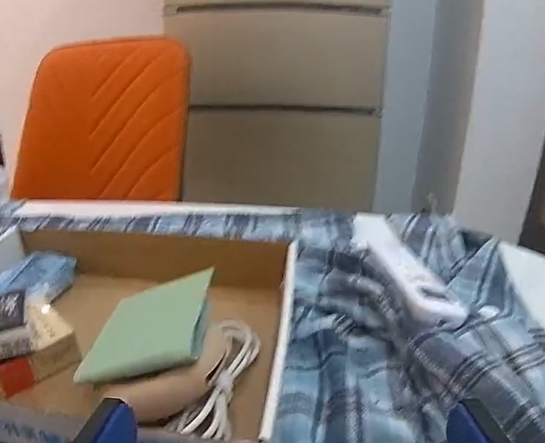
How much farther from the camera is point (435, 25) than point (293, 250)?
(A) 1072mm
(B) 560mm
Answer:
(A) 1072mm
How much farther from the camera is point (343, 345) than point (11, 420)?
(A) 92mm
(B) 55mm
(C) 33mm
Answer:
(A) 92mm
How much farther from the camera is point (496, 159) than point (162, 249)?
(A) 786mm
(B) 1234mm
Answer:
(A) 786mm
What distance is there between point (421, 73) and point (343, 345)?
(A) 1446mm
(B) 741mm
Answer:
(A) 1446mm
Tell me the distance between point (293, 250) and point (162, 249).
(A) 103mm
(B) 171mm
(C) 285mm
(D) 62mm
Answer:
(A) 103mm
